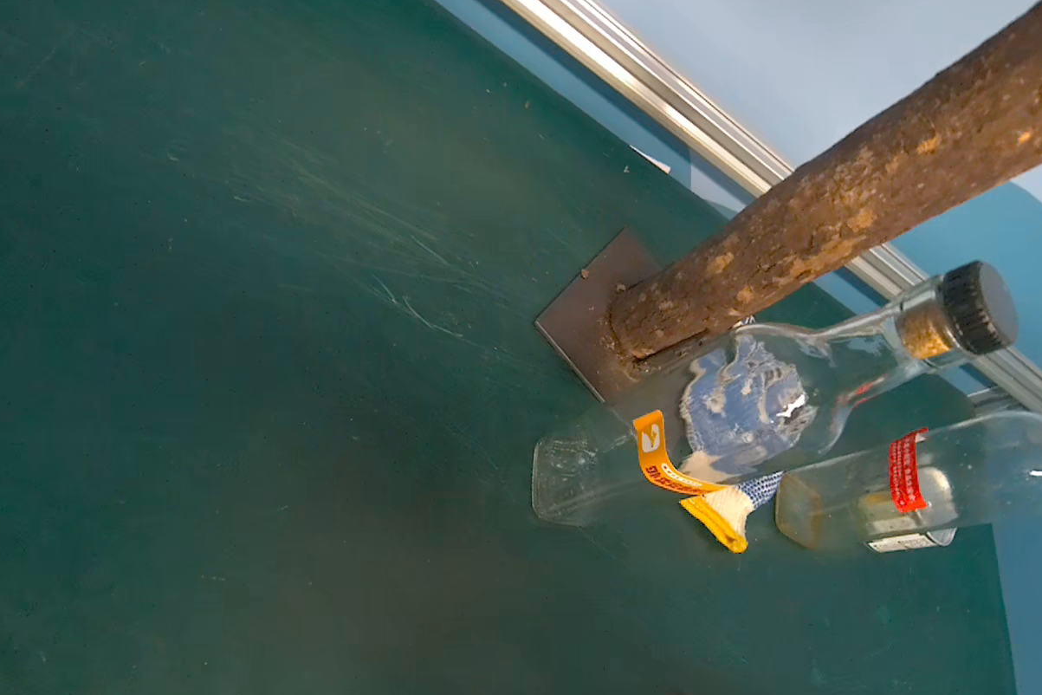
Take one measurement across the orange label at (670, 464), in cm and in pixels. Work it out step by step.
Real size ≈ 4.3 cm
Edges: (634, 421), (694, 493)
Apparent size = √((694 − 634)² + (493 − 421)²) = 94 px
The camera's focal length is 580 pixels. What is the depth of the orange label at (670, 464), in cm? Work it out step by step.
Distance from the camera = focal length × real size ÷ apparent size = 580 × 4.3 ÷ 94 = 26.5 cm
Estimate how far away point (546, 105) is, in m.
0.49
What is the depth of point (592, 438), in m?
0.32
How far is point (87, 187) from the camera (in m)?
0.30
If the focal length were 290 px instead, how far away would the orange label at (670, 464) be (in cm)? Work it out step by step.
Distance from the camera = focal length × real size ÷ apparent size = 290 × 4.3 ÷ 94 = 13.3 cm
